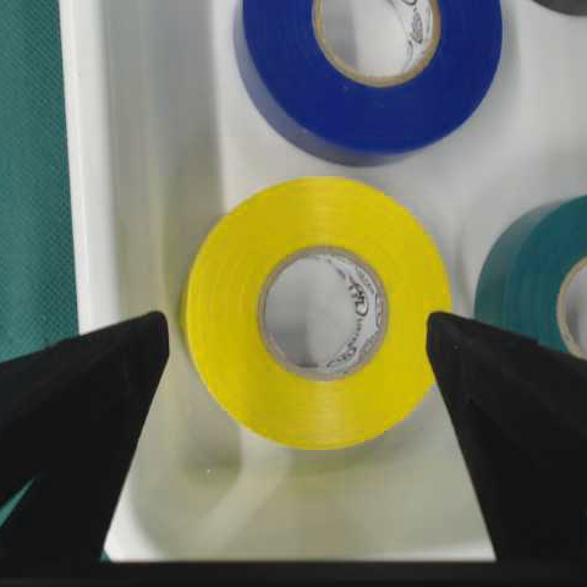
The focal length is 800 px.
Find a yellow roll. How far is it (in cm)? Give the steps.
Location: (345, 219)
Opposite edges: (283, 443), (344, 179)
Span in the image = √((344 − 283)² + (443 − 179)²) = 271 px
Actual span ≈ 7.2 cm
Depth = focal length × actual span ÷ span in the image = 800 × 7.2 ÷ 271 = 21.3 cm
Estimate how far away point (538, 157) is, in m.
0.25
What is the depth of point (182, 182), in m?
0.23
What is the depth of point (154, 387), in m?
0.15
